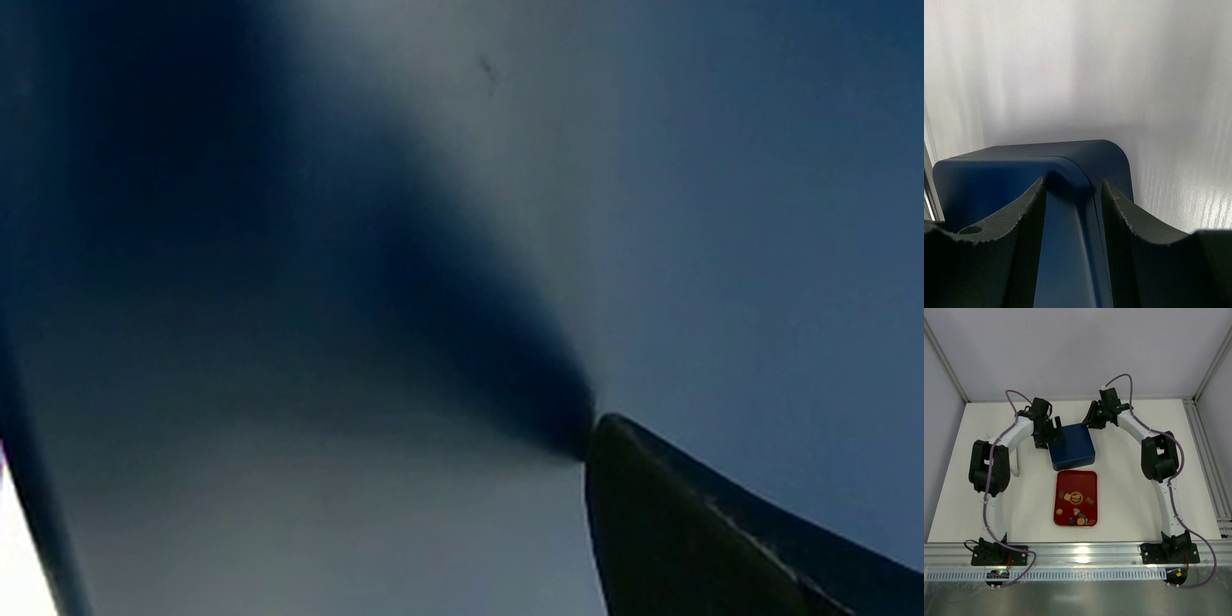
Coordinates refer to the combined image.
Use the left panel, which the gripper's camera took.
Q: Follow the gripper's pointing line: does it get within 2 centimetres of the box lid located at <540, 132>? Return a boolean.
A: false
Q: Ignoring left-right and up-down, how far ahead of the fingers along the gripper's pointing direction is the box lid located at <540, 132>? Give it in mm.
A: 12 millimetres
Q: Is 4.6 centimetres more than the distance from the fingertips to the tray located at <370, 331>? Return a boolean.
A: true
